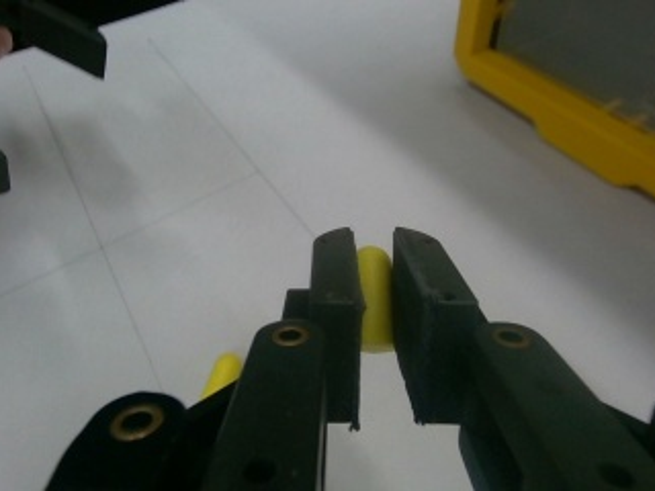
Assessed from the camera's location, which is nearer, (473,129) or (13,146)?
(473,129)

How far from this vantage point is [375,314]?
9.2 centimetres

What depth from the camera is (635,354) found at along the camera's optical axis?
0.563 feet

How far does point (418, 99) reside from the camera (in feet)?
0.930

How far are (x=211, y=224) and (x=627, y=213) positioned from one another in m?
0.208

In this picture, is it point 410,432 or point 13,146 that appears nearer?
point 410,432

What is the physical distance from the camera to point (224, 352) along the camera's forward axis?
0.587 feet

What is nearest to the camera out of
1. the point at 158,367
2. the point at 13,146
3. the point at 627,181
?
the point at 158,367

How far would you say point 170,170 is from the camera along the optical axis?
10.26 inches

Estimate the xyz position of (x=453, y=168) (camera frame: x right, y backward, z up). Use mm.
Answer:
(69, -243, 42)

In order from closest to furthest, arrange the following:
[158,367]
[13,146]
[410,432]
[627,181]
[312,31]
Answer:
[410,432] → [158,367] → [627,181] → [13,146] → [312,31]

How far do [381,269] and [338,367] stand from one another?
27 mm

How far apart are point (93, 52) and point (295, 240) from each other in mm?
137

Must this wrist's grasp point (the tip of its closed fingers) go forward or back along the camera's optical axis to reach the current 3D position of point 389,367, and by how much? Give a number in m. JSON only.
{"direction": "forward", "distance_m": 0.066}

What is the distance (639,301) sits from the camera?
0.185m

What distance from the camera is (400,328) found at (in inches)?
3.50

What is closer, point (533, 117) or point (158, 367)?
point (158, 367)

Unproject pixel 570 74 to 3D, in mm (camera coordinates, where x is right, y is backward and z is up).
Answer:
(129, -233, 91)

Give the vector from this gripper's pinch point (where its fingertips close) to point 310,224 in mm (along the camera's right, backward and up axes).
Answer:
(-19, -115, 19)

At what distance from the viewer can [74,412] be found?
178 mm

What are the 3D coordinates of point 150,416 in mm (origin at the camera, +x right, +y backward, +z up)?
(-23, -58, -23)

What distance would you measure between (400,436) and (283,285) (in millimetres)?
83

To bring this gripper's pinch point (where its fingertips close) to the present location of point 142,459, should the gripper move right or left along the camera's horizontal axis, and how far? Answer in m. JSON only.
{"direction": "left", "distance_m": 0.031}

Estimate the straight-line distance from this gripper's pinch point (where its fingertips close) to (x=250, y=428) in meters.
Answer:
0.064

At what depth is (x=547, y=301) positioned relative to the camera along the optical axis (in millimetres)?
189

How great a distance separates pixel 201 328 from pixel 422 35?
0.267 meters

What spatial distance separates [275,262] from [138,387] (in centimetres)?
7.9
